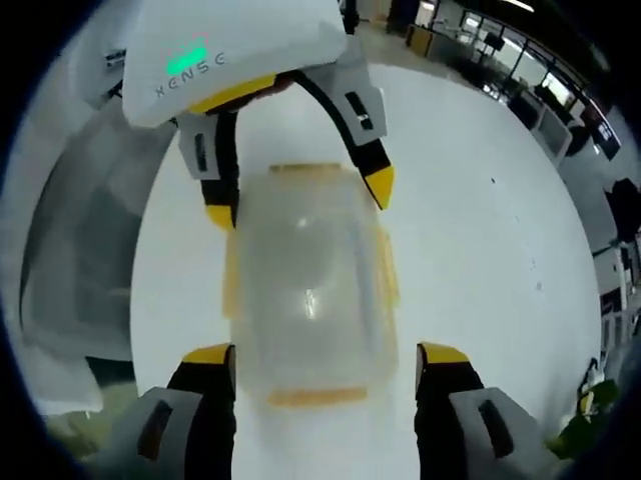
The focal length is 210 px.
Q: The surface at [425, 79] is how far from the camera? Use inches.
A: Approximately 17.8 in.
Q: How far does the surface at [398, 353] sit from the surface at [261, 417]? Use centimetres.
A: Approximately 15.2 cm.
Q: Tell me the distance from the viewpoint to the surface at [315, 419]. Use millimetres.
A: Approximately 155 mm.
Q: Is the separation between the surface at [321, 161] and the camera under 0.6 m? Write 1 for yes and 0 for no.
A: 1
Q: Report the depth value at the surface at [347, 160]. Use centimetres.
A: Approximately 27.0 cm.
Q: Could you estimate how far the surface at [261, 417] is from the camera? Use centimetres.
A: Approximately 15.2 cm.
